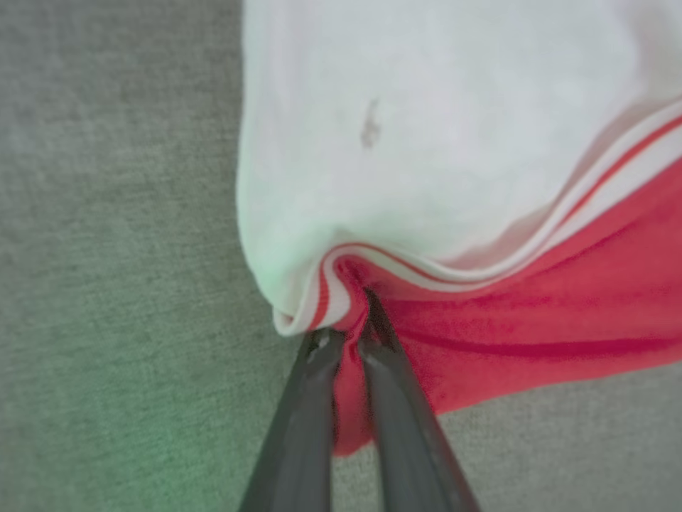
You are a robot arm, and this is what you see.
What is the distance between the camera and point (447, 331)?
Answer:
The camera is 90 mm from point (447, 331).
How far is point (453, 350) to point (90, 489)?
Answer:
~100 mm
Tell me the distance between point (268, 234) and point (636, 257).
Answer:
98 mm
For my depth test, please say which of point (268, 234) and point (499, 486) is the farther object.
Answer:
Point (499, 486) is further away.
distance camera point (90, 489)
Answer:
Around 90 mm.
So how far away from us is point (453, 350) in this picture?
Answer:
Looks like 92 mm.
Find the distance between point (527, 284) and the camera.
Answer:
Estimated at 88 mm.
